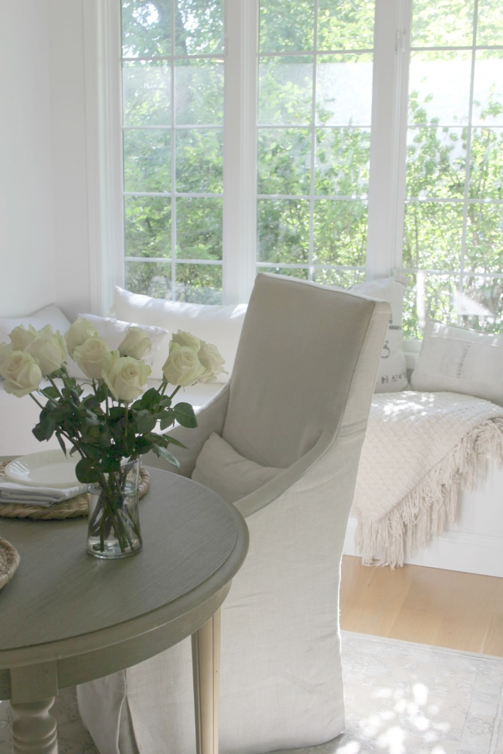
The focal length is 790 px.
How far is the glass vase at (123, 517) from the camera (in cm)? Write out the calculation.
Opposite edges: (122, 462), (124, 557)
True size: about 14.9 cm
Apparent size = sqrt((124 - 122)^2 + (557 - 462)^2) = 95 px
Distance = focal length * true size / apparent size = 790 * 14.9 / 95 = 123.9 cm
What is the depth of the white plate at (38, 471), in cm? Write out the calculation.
Opposite edges: (5, 471), (75, 468)
True size: about 14.2 cm
Apparent size = sqrt((75 - 5)^2 + (471 - 468)^2) = 70 px
Distance = focal length * true size / apparent size = 790 * 14.2 / 70 = 160.3 cm
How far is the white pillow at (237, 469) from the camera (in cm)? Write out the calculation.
Opposite edges: (205, 441), (274, 478)
True size: about 18.9 cm
Apparent size = sqrt((274 - 205)^2 + (478 - 441)^2) = 78 px
Distance = focal length * true size / apparent size = 790 * 18.9 / 78 = 191.4 cm
